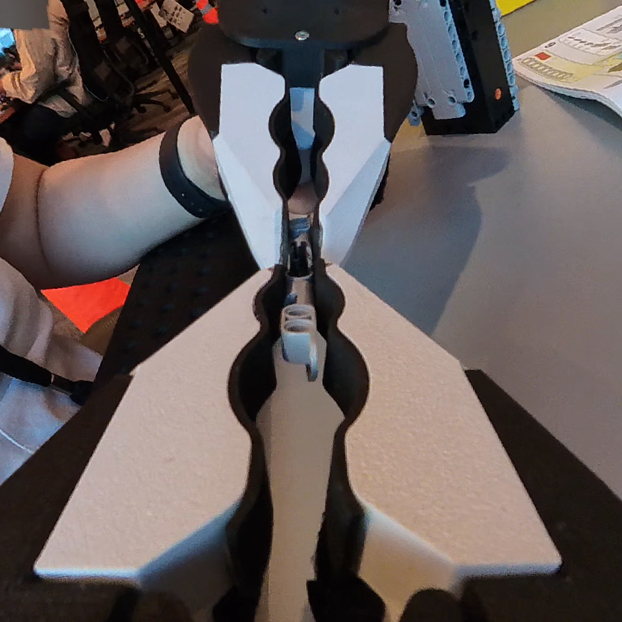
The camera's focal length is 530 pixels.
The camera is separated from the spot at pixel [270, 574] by 7.2 inches.
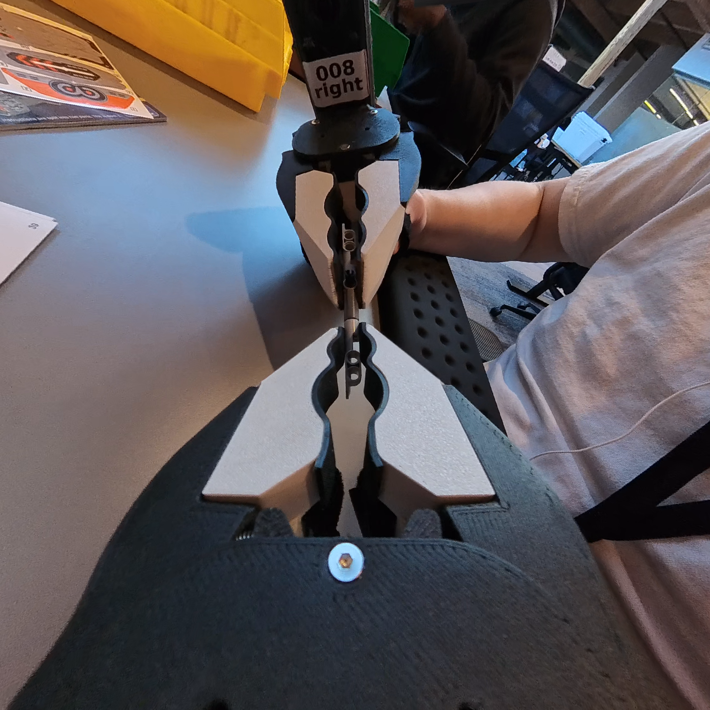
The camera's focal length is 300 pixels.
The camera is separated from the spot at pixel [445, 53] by 27.5 inches.
